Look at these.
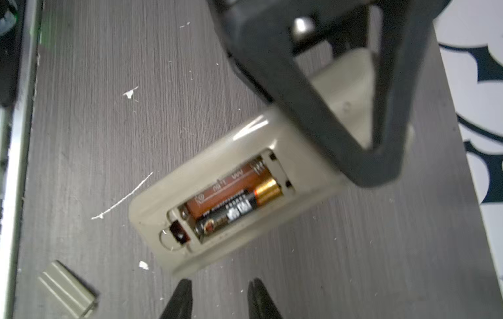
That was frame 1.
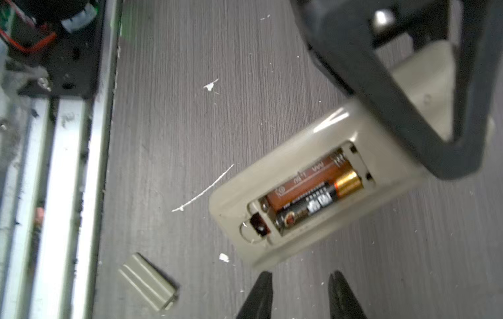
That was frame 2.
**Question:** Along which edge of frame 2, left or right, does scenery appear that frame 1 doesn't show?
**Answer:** left

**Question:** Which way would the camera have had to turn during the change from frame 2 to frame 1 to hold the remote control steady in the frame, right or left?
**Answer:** left

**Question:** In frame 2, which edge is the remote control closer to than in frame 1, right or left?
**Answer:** right

